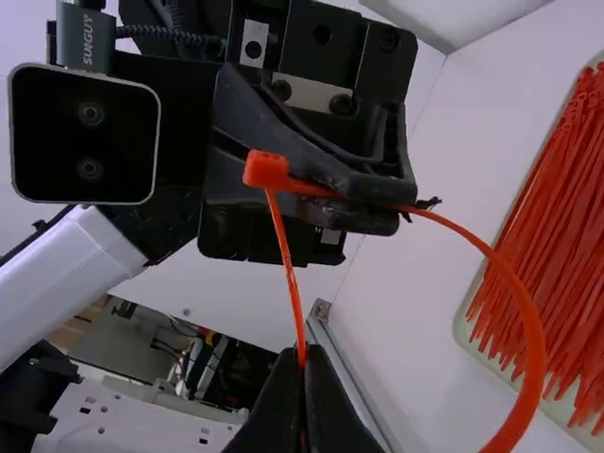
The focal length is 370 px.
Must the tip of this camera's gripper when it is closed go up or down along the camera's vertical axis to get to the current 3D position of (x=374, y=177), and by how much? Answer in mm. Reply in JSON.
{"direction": "up", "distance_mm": 45}

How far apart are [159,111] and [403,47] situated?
8.8 centimetres

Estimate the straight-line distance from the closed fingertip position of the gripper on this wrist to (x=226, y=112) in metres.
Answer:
0.078

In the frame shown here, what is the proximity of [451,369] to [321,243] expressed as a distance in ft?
1.196

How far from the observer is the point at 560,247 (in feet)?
1.196

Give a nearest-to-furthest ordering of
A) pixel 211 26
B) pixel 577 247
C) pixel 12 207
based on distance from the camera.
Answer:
pixel 211 26 → pixel 577 247 → pixel 12 207

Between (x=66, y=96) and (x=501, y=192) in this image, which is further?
(x=501, y=192)

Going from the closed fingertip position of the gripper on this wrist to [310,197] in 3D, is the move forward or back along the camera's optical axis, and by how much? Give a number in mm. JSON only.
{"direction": "back", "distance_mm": 19}

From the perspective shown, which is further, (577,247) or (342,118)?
(577,247)

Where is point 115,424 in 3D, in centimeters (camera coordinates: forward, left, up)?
(30.7, 15.7, -16.2)

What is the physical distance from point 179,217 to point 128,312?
1.400 m

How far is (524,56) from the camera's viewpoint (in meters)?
0.558

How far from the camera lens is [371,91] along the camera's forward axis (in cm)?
13.4

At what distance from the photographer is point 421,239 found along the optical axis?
0.622 m

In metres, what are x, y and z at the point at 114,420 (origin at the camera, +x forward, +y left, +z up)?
(0.309, 0.159, -0.160)

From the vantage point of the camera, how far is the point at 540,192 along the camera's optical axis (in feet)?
1.359

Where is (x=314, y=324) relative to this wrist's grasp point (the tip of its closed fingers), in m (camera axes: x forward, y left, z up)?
(0.730, -0.025, -0.173)

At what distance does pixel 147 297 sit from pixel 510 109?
29.92 inches

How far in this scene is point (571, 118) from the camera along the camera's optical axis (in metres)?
0.408

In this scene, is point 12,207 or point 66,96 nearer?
point 66,96

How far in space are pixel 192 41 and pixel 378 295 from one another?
577 mm

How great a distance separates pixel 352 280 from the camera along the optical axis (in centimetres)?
81.5

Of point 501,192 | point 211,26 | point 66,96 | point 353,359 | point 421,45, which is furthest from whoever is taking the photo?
point 421,45

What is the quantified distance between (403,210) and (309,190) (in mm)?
19

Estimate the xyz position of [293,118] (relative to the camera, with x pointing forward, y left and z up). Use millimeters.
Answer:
(94, 3, 29)

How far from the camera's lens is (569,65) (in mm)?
464

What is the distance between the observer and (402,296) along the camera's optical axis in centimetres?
60.7
